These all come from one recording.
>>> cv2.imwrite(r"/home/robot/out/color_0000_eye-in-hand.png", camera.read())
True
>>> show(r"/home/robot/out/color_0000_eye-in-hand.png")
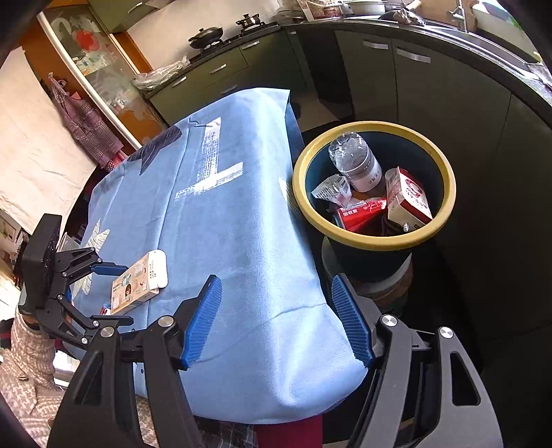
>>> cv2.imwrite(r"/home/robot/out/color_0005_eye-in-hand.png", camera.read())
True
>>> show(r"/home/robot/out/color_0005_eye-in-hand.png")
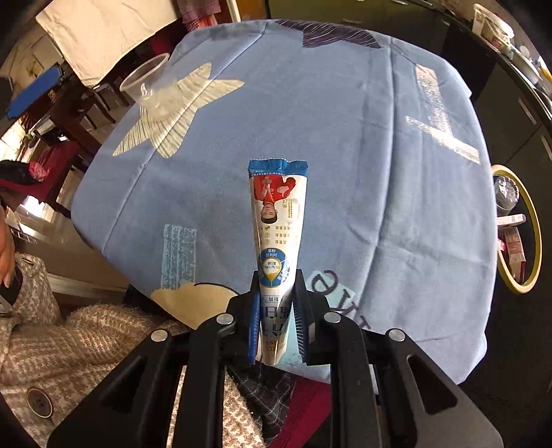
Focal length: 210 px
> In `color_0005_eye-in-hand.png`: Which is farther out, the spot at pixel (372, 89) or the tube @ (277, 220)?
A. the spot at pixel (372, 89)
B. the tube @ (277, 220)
A
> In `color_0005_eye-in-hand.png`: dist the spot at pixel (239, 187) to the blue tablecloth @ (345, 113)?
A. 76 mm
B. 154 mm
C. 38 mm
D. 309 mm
B
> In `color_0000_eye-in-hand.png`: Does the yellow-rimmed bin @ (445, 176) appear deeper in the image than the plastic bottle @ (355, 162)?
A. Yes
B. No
B
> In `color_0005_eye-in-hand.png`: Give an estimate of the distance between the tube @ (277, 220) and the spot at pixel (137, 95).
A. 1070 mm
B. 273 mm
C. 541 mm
B
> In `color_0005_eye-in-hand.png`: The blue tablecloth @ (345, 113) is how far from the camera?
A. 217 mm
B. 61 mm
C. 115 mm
A
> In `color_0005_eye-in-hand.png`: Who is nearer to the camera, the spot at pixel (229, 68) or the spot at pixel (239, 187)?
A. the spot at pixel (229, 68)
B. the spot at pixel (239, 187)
B
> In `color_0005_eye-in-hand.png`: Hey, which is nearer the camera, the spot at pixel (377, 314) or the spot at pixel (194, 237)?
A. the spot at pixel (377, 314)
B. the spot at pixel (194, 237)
A
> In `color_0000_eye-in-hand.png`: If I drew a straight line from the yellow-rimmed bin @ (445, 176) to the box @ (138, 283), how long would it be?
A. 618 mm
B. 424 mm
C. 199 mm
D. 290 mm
B
